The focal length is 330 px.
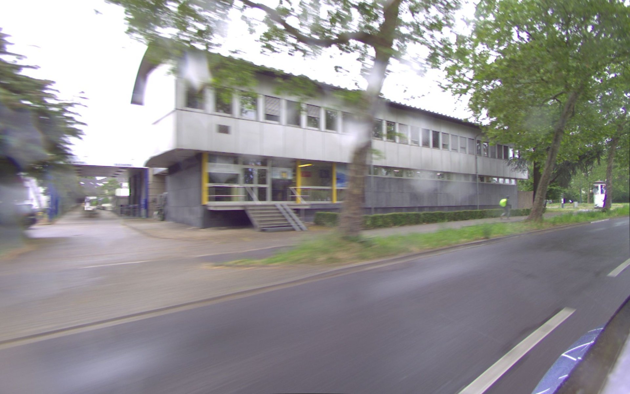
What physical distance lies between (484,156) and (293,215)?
24.8m

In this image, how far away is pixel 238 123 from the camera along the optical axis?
1788 centimetres

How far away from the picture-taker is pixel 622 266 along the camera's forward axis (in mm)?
6749

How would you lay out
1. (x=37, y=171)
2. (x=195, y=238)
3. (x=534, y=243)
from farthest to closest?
(x=37, y=171) > (x=195, y=238) > (x=534, y=243)

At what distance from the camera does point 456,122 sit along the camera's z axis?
3062 cm

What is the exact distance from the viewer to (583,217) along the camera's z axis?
18.9 metres

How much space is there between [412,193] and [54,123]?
77.7ft

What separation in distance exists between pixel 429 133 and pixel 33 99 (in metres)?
26.2

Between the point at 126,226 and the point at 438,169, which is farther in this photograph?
the point at 438,169

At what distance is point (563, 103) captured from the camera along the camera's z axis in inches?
719

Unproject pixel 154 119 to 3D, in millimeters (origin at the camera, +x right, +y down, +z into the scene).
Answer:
(-8740, -3980, 18169)

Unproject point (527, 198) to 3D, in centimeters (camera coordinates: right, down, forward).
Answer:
(2693, 65, 4041)

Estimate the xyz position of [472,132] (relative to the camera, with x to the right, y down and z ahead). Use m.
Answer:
(15.96, -5.74, 32.14)

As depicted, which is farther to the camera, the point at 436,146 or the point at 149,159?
the point at 436,146

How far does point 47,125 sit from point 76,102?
1.36m

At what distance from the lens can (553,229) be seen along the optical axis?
1449cm

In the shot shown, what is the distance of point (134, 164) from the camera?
28883 millimetres

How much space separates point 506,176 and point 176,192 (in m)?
35.0

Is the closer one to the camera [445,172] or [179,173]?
[179,173]

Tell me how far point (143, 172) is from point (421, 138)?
85.2ft

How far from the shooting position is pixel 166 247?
10.9 meters

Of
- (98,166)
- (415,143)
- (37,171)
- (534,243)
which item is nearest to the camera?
(534,243)

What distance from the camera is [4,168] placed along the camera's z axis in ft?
39.4
